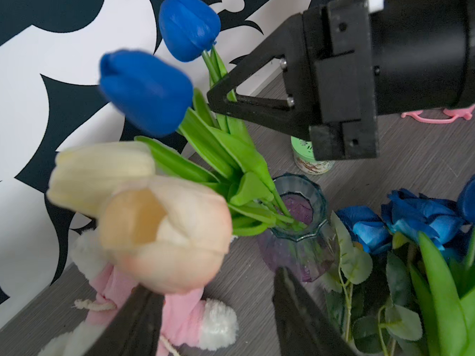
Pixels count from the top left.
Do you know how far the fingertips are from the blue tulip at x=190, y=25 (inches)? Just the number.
5.0
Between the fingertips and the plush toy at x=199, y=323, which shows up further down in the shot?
the plush toy at x=199, y=323
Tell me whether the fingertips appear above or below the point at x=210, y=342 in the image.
above
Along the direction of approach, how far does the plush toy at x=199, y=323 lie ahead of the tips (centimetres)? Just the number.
9.4
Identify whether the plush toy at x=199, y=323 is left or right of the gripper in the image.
left
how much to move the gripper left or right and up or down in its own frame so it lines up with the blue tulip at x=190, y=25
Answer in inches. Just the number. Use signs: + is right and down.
-0.6, -3.3
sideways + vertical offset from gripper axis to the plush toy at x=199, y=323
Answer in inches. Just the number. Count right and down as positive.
-0.7, 8.0
